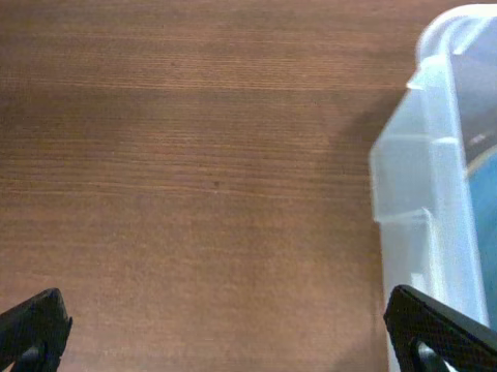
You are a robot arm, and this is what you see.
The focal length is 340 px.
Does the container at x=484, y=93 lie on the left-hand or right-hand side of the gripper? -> Right.
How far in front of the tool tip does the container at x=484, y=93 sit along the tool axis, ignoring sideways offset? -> 15.9cm more.
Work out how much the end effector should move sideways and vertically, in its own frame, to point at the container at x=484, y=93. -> Move the gripper 17.1cm to the right and 3.0cm up.
